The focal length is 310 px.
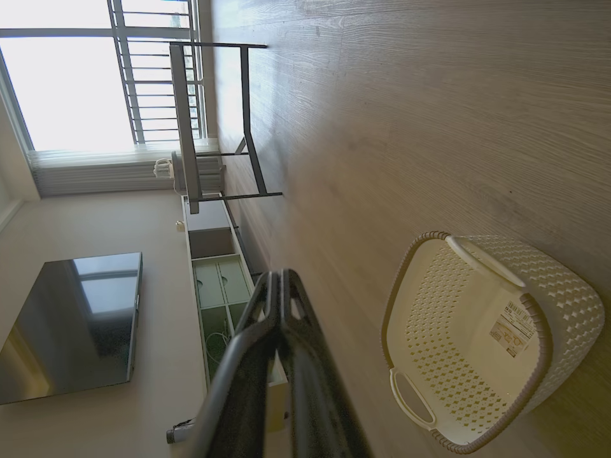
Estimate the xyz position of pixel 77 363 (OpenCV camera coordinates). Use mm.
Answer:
(-1241, 737, 1605)

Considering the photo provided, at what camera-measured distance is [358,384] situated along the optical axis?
1045 millimetres

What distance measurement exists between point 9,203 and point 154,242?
1.915 meters

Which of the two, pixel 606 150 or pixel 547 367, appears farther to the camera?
pixel 606 150

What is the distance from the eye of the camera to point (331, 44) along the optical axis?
1019 mm

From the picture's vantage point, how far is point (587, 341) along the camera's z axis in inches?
15.07

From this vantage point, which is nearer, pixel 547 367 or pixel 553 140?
pixel 547 367

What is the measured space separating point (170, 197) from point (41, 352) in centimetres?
216.8

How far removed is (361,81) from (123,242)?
262.5 cm

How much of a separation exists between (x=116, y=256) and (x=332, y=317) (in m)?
2.038

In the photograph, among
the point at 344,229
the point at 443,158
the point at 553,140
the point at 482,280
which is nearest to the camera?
the point at 553,140

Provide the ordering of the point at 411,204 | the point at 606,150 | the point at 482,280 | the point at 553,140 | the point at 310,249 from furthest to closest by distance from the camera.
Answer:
1. the point at 310,249
2. the point at 411,204
3. the point at 482,280
4. the point at 553,140
5. the point at 606,150

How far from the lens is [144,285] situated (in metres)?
2.297

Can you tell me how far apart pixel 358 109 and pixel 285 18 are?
0.789 m

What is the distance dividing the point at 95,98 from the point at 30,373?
117.33 inches

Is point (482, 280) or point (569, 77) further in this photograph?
point (482, 280)

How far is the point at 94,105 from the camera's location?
10.878 feet

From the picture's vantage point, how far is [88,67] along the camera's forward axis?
123.13 inches

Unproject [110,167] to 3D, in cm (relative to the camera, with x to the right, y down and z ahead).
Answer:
(-220.9, -69.7, 340.0)

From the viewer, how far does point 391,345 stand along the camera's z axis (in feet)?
1.946

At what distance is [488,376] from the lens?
56.2 centimetres

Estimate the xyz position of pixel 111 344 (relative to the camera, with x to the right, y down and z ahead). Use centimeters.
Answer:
(-112.2, 67.3, 173.7)

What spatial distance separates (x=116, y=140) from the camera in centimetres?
356.8
